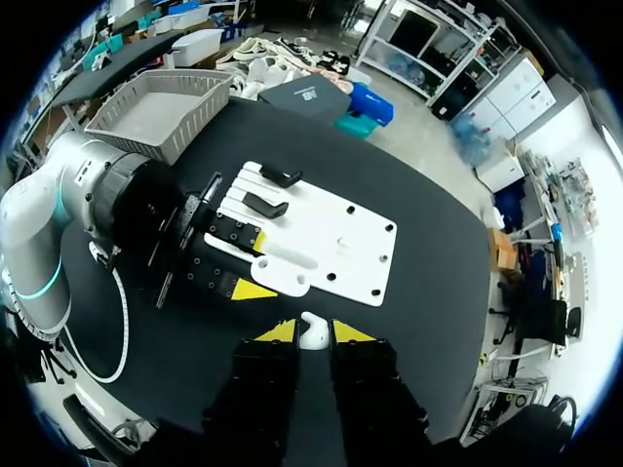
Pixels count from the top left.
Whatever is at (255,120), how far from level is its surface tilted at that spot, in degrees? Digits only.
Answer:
0
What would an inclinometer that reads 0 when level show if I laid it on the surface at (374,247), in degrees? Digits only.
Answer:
1
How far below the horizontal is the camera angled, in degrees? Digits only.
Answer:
67
